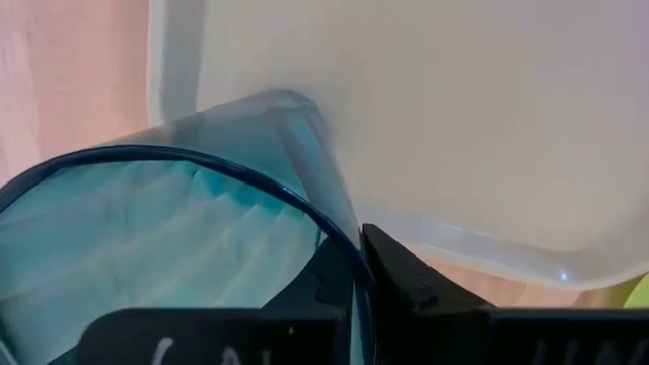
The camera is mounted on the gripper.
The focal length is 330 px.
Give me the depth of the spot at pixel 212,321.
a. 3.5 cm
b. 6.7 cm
a. 3.5 cm
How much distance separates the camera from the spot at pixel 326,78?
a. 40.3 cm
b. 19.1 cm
b. 19.1 cm
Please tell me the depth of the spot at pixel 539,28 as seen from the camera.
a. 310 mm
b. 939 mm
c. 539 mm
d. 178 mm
d. 178 mm
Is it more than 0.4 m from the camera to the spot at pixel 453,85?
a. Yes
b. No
b. No
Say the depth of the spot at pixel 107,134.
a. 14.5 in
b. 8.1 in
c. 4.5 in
b. 8.1 in
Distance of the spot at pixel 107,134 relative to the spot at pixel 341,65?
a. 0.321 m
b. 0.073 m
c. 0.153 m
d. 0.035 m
c. 0.153 m
